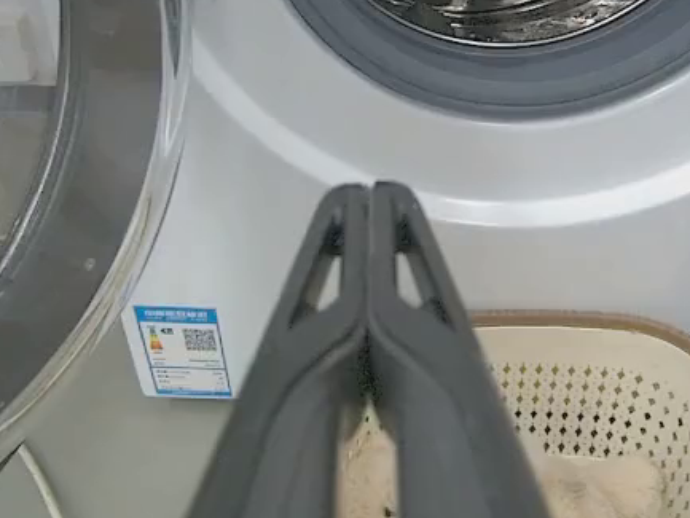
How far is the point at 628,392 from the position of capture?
0.623 m

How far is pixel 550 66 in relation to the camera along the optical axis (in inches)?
19.80

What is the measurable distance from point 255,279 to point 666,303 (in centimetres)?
31.3

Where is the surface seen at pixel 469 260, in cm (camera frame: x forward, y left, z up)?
(57.6, -9.1, -0.1)

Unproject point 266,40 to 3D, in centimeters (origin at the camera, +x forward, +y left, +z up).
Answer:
(49.9, 5.1, 14.2)

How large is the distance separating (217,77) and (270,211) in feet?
0.344

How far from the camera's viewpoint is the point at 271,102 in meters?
0.526

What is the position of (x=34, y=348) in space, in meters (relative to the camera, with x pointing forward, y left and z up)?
(0.318, 0.121, -0.034)

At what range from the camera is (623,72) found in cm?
48.6

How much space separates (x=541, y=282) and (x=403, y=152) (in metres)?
0.146

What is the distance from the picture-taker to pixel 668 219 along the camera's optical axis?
534mm

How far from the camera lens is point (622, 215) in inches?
21.11

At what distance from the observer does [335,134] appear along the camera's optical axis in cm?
53.9

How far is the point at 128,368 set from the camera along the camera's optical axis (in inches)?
30.39

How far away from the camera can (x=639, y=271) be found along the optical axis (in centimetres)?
56.8
